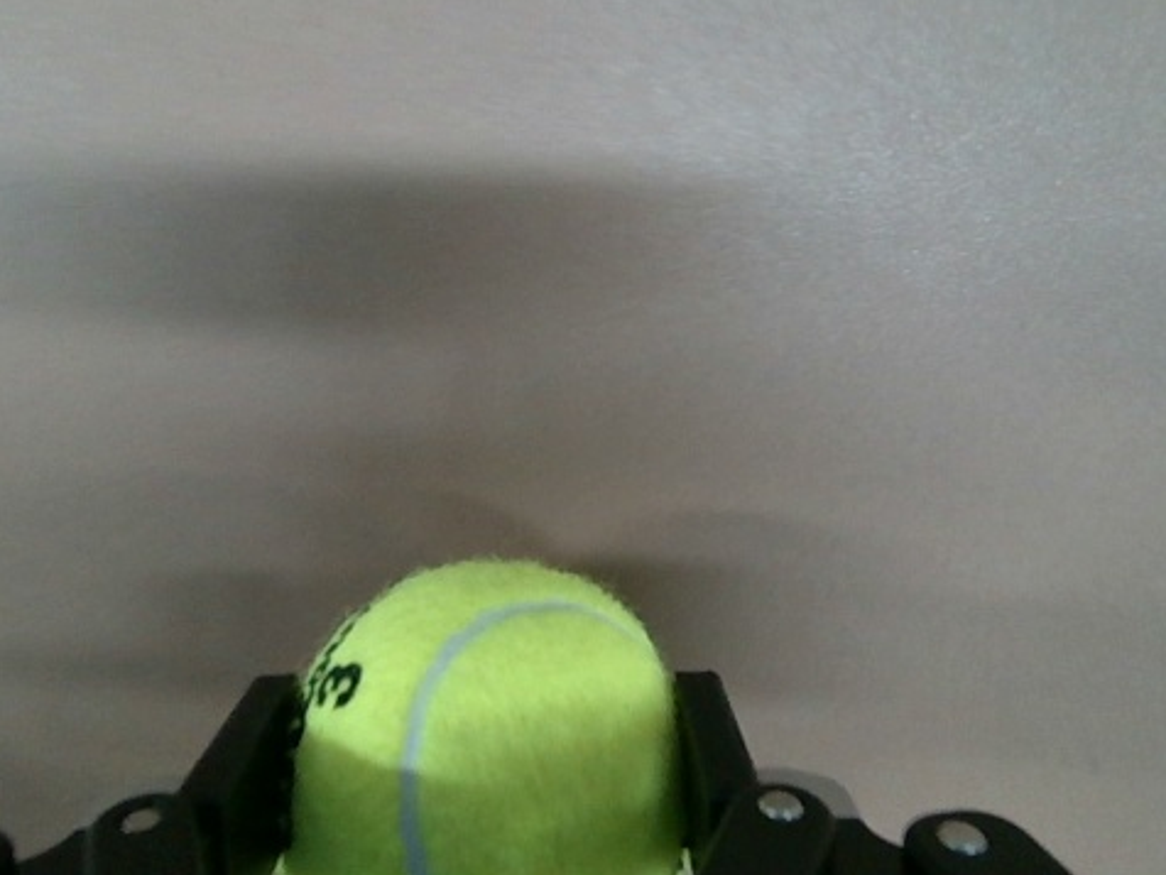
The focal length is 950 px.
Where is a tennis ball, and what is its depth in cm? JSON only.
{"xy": [486, 765], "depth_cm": 11.7}
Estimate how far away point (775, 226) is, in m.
0.181
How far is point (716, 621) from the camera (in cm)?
19.6
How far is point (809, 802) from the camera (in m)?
0.113
